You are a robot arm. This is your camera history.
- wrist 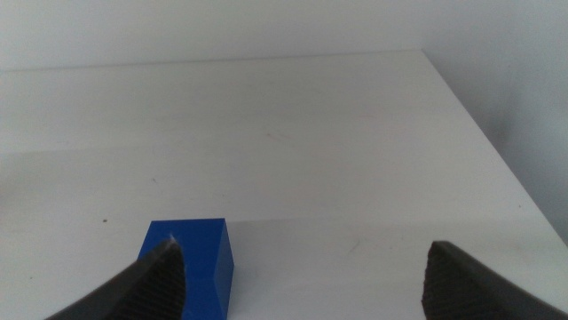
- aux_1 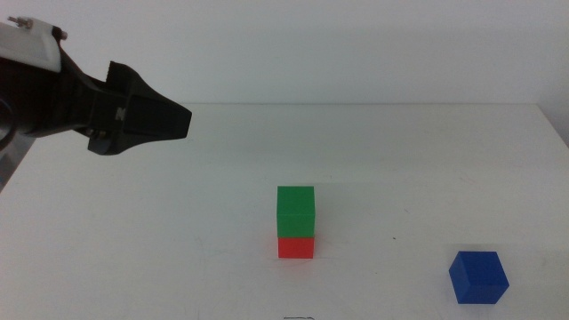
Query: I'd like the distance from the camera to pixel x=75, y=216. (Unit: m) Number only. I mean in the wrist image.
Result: 0.369
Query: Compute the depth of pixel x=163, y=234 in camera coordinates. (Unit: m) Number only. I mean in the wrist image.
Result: 0.273
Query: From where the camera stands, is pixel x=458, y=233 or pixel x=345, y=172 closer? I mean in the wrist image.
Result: pixel x=458, y=233
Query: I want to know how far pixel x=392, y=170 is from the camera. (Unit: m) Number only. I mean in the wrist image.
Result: 0.399
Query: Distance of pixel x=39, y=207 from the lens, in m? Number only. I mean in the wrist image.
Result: 0.380
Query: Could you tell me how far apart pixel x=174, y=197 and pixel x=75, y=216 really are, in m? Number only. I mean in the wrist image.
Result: 0.088
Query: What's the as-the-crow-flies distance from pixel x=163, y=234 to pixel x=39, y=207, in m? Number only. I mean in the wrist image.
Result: 0.184
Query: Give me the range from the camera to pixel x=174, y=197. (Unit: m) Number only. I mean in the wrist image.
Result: 0.382
